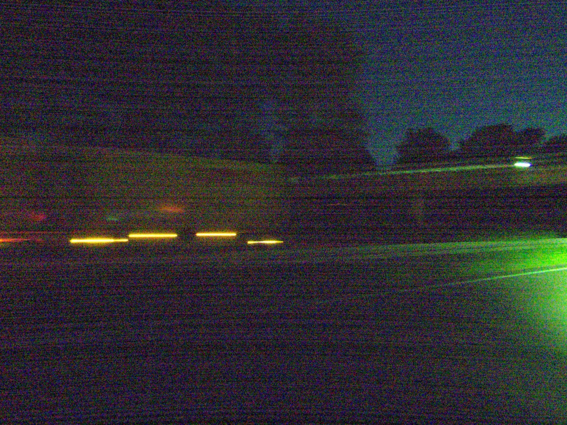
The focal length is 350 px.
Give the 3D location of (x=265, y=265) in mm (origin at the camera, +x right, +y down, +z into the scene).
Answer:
(-345, 985, 6705)

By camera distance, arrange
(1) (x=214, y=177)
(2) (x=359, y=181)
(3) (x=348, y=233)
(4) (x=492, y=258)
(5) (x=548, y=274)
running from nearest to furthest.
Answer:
(5) (x=548, y=274) < (4) (x=492, y=258) < (1) (x=214, y=177) < (3) (x=348, y=233) < (2) (x=359, y=181)

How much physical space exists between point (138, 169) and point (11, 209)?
160 inches

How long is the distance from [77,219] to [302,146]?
16.4 meters

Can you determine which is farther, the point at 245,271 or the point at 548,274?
the point at 548,274

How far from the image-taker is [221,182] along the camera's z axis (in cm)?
1437

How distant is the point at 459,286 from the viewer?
7474 millimetres

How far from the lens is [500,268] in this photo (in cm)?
990

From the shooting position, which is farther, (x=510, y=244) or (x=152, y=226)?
(x=152, y=226)

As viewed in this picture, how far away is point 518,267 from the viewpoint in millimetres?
10539

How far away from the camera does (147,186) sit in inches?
502

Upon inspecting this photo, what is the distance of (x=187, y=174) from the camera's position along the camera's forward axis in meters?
13.6

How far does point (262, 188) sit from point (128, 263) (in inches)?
412

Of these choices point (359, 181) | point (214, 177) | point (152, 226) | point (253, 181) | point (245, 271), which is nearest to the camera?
point (245, 271)

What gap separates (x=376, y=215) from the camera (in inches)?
2862

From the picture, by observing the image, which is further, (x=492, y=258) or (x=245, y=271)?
(x=492, y=258)

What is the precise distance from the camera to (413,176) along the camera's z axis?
1365 inches

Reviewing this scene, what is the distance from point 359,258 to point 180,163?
8.42m

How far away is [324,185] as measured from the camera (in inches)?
1438

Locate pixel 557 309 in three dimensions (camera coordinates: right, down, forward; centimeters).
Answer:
(449, 153, 598)

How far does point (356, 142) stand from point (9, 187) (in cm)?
2213

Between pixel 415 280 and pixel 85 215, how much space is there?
10541 mm

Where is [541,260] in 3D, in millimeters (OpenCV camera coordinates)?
(8065, 1453, 11385)
